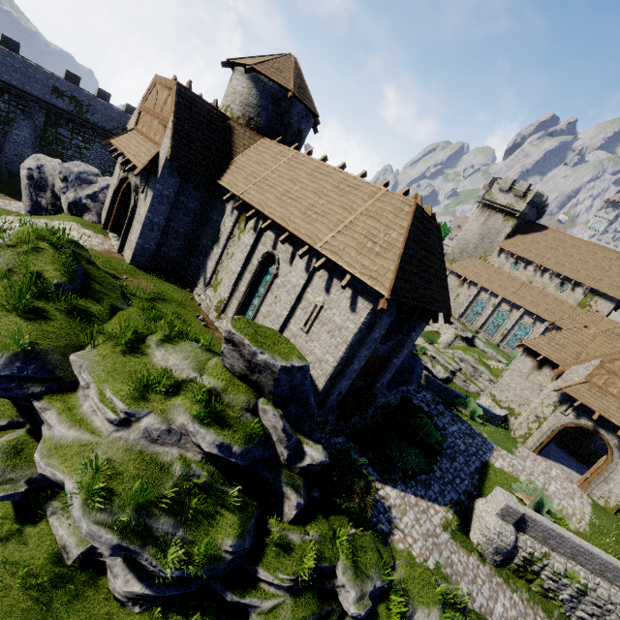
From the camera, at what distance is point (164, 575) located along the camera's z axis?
736 centimetres

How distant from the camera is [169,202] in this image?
15.9m

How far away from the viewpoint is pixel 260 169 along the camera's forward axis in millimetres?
15766

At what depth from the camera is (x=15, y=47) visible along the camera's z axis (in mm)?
30500

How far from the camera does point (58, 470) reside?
7.61 metres

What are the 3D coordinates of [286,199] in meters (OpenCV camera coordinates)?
(-1.06, -4.93, 13.79)

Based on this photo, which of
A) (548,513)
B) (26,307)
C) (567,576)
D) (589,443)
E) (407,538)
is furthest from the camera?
(589,443)

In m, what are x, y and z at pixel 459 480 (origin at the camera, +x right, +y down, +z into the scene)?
(7.92, 9.00, 16.41)

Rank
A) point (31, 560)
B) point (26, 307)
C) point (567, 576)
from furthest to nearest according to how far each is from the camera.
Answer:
point (567, 576) → point (26, 307) → point (31, 560)

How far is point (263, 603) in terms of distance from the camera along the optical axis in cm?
830

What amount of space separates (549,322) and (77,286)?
152ft

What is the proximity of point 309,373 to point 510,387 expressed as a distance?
73.1 ft

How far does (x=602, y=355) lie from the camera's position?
2206 centimetres

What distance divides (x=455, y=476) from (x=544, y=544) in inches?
174

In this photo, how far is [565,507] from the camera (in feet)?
55.8

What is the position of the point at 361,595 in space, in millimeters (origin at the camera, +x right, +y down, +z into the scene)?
(1541, 8484, 9219)

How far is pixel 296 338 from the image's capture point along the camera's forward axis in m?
12.6

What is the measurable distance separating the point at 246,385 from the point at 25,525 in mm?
6609

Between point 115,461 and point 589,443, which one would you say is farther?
point 589,443

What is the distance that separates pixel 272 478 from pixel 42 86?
41983 mm

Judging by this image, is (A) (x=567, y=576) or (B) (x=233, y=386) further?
(A) (x=567, y=576)

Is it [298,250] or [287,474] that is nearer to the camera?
[287,474]

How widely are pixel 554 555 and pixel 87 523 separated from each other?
63.5 ft
